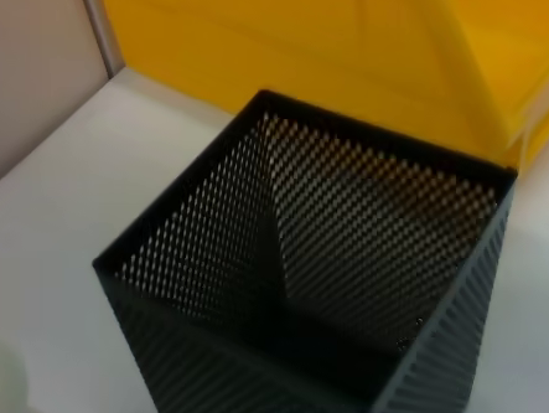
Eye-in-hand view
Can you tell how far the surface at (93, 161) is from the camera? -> The depth is 13.9 inches.
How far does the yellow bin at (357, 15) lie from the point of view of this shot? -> Approximately 10.3 inches.
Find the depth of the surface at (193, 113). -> Approximately 14.5 inches.
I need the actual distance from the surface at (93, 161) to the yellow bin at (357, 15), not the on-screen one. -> Around 5.9 inches.
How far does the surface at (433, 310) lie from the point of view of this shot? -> It's roughly 6.0 inches from the lens.
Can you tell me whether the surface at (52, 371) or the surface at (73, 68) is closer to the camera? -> Closer: the surface at (52, 371)
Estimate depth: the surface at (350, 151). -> About 8.0 inches.
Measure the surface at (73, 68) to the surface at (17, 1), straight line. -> Estimated: 1.9 inches.
